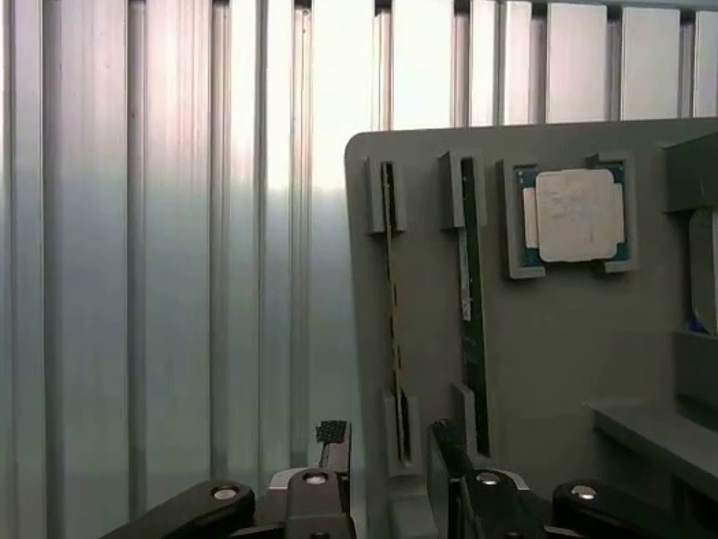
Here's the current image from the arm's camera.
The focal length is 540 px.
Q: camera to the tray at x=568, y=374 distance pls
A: 10.6 in
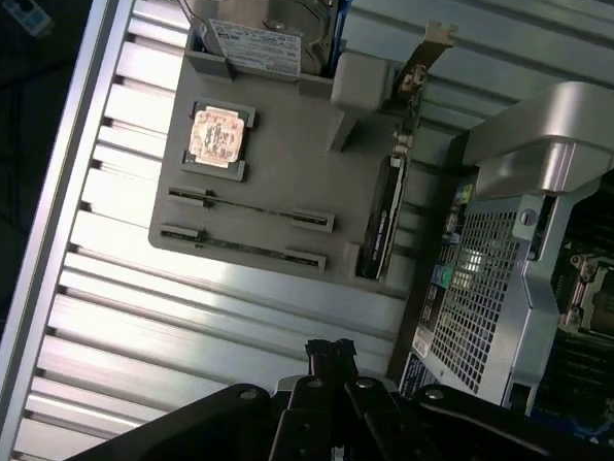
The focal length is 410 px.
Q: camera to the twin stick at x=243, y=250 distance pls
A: 14.3 in
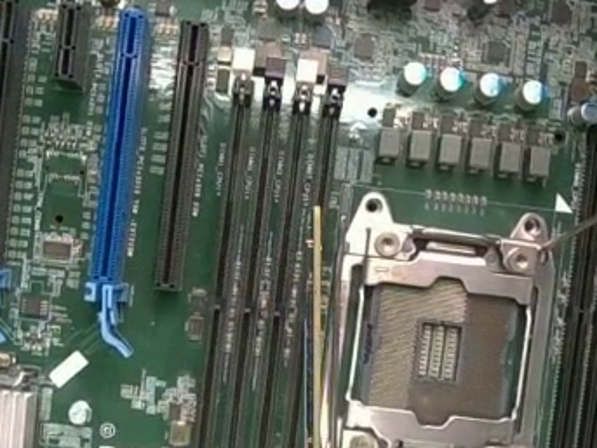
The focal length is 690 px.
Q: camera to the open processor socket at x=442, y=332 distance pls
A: 9.3 in
